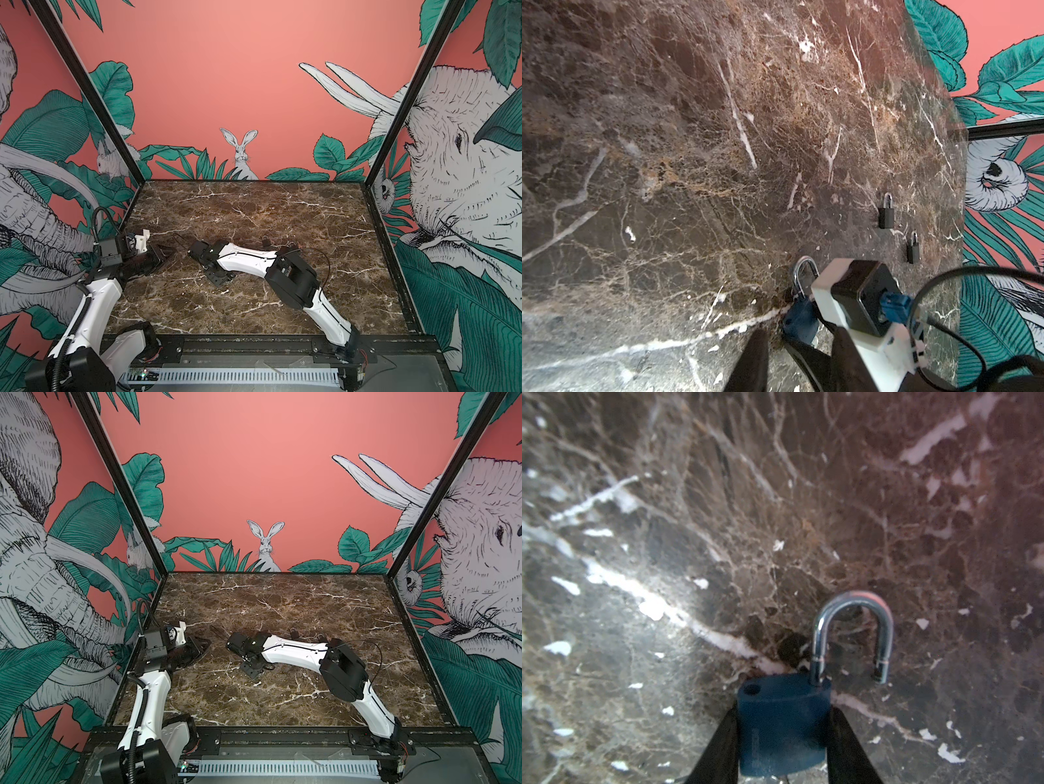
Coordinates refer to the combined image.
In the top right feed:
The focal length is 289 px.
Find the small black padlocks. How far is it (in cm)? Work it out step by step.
Pixel: (886, 215)
Edges: (886, 193), (886, 228)
Span in the image = 228 - 193 = 35 px
Real span ≈ 5.0 cm
Distance from the camera = focal length · real span / span in the image = 289 · 5.0 / 35 = 41.3 cm
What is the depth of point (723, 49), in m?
0.234
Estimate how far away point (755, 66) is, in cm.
25.8
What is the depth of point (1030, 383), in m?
0.133
